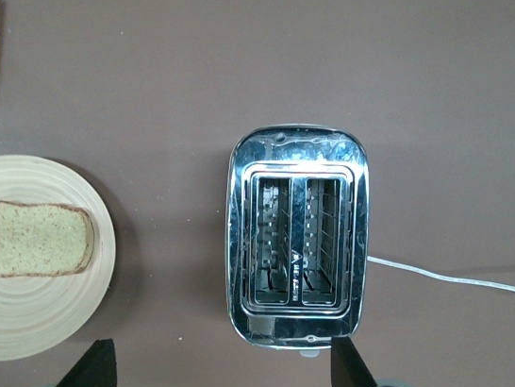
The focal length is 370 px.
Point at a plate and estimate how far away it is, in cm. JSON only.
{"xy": [15, 317], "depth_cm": 57.9}
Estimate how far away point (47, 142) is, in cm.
57.6
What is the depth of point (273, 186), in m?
0.44
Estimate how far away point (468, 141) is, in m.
0.55
